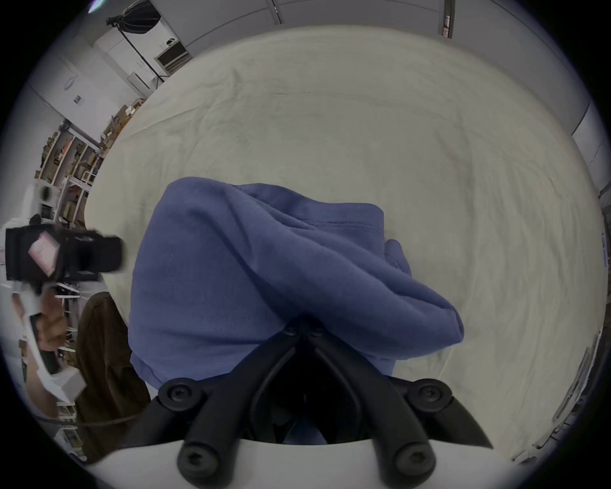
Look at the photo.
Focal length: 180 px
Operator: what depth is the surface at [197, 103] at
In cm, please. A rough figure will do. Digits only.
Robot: 22
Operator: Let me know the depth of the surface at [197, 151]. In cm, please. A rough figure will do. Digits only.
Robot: 21
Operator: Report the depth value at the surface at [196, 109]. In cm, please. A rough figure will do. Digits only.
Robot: 22
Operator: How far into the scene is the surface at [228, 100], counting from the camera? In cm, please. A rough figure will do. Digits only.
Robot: 21
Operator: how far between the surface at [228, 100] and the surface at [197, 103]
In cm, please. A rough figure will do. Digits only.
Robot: 7
